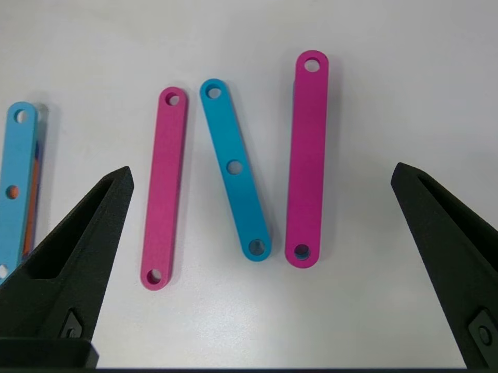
- required jaw opening for the pink bar at pixel [170, 122]: 2 centimeters.
- the pink bar at pixel [170, 122] distance from viewpoint: 21 centimeters.
